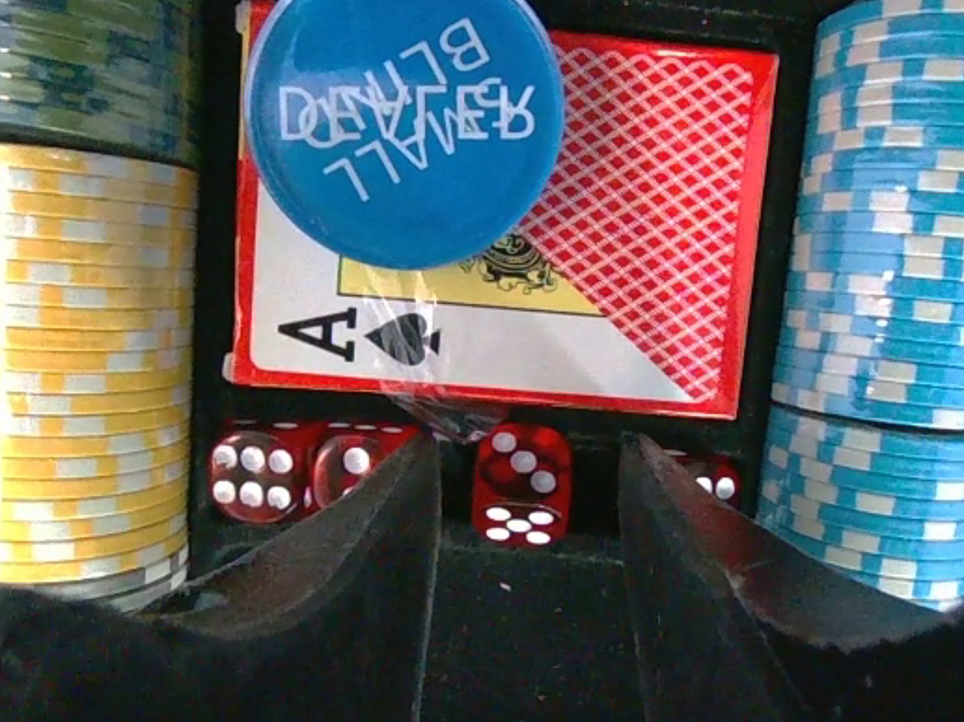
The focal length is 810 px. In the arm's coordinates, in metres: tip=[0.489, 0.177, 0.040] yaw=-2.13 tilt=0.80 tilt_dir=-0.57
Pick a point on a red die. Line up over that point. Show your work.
Red die: at (526, 456)
Spot straight below the gripper: (527, 453)
Gap right in the image ≈ 0.000 m
Gap up in the image ≈ 0.000 m
Image right, in the arm's axes = (cos(yaw), sin(yaw)) = (cos(-2.13), sin(-2.13)) = (-0.531, -0.848)
Image up, in the arm's axes = (-sin(yaw), cos(yaw)) = (0.848, -0.531)
Move = gap right × image right + gap up × image up = 0.000 × (-0.531, -0.848) + 0.000 × (0.848, -0.531) = (0.000, 0.000) m
New position = tip + move = (0.489, 0.177) + (0.000, 0.000) = (0.489, 0.177) m
Distance to move = √(0.000² + 0.000²) = 0.000 m
Lined up before moving (within 0.02 m)? 0.000 < 0.02, so yes
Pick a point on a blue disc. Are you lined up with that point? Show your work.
Blue disc: at (405, 77)
Spot straight below the gripper: (527, 453)
Gap right in the image ≈ -0.019 m
Gap up in the image ≈ 0.064 m
Image right, in the arm's axes = (cos(yaw), sin(yaw)) = (cos(-2.13), sin(-2.13)) = (-0.531, -0.848)
Image up, in the arm's axes = (-sin(yaw), cos(yaw)) = (0.848, -0.531)
Move = gap right × image right + gap up × image up = -0.019 × (-0.531, -0.848) + 0.064 × (0.848, -0.531) = (0.064, -0.018) m
New position = tip + move = (0.489, 0.177) + (0.064, -0.018) = (0.553, 0.159) m
Distance to move = √(0.064² + (-0.018)²) = 0.066 m
Lined up (within 0.02 m)? 0.066 ≥ 0.02, so no
